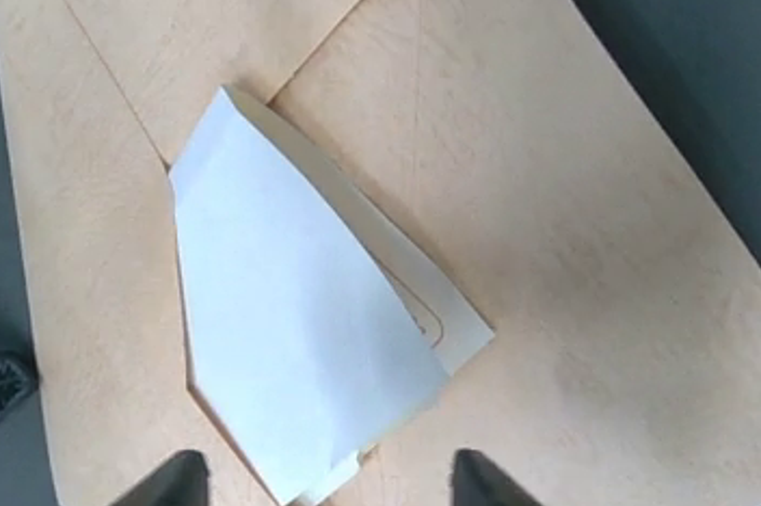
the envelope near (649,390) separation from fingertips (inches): 2.4
